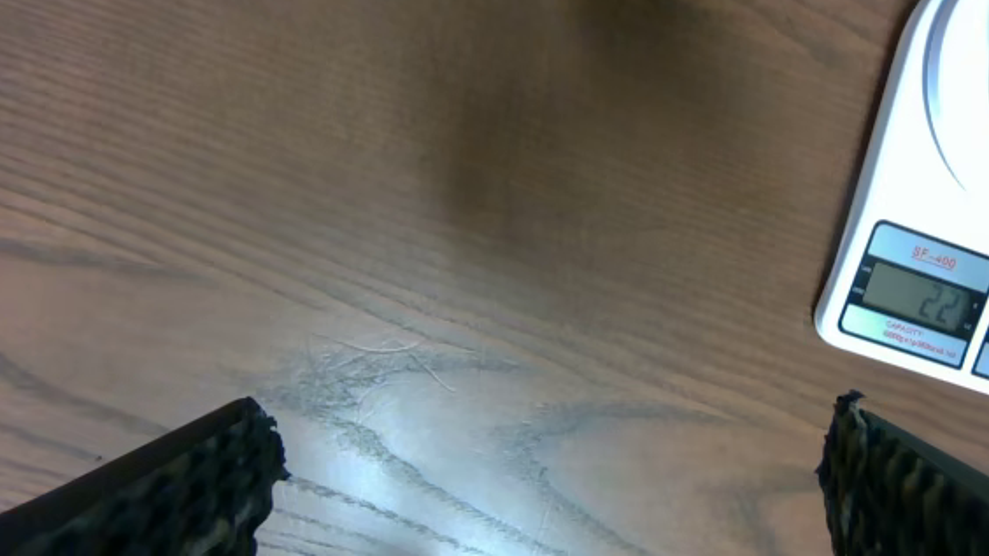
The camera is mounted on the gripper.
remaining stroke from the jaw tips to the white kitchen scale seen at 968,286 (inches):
6
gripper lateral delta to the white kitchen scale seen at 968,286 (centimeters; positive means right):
+19
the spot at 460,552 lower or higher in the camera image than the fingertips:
lower
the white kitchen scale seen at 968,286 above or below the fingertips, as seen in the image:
above
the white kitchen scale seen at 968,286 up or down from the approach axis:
down
